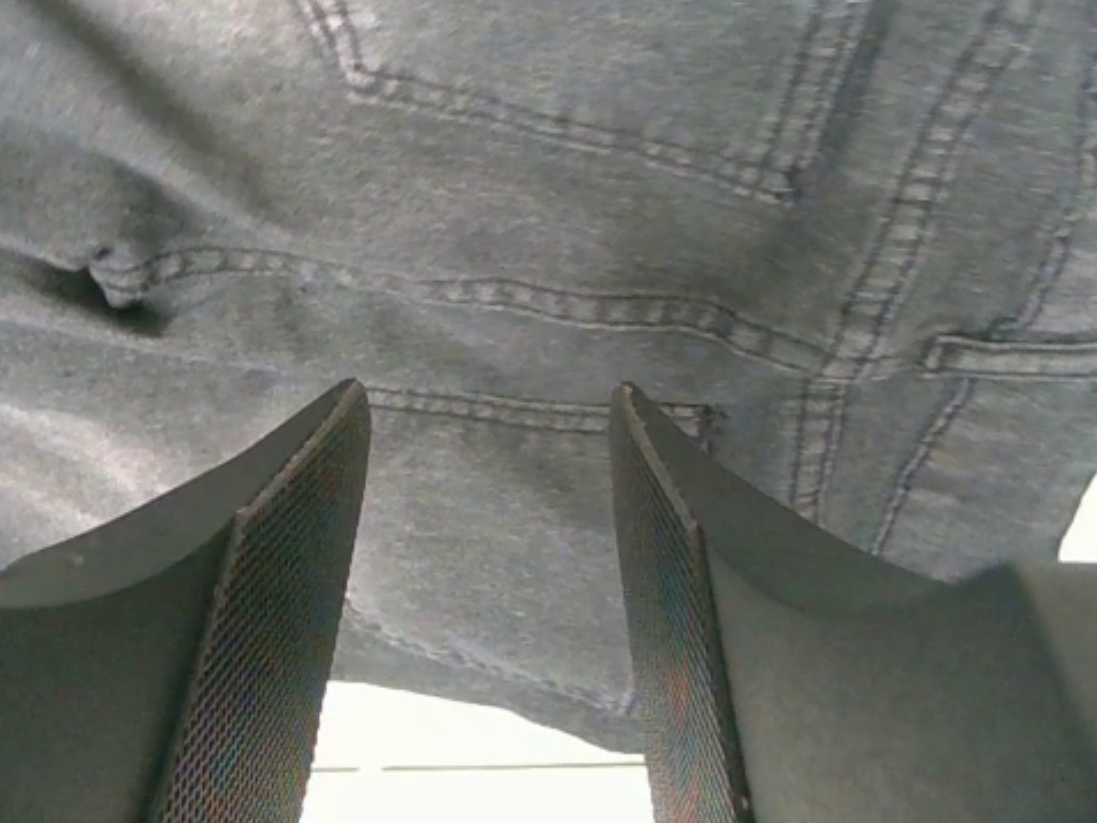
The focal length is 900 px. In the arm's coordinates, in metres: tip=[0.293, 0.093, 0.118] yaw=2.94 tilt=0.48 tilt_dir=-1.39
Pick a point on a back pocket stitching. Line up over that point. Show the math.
Back pocket stitching: at (523, 122)
Going straight down, the gripper lands at: (574, 196)
Error right in the picture ≈ -0.014 m
Error up in the picture ≈ 0.020 m
Picture right, in the arm's axes = (cos(yaw), sin(yaw)) = (cos(2.94), sin(2.94)) = (-0.980, 0.200)
Picture up, in the arm's axes = (-sin(yaw), cos(yaw)) = (-0.200, -0.980)
Move = error right · picture right + error up · picture up = -0.014 · (-0.980, 0.200) + 0.020 · (-0.200, -0.980) = (0.010, -0.022) m
New position = tip + move = (0.293, 0.093) + (0.010, -0.022) = (0.303, 0.071) m
Distance to move = √(0.010² + (-0.022)²) = 0.024 m
Lined up before moving (within 0.02 m)? 0.024 ≥ 0.02, so no
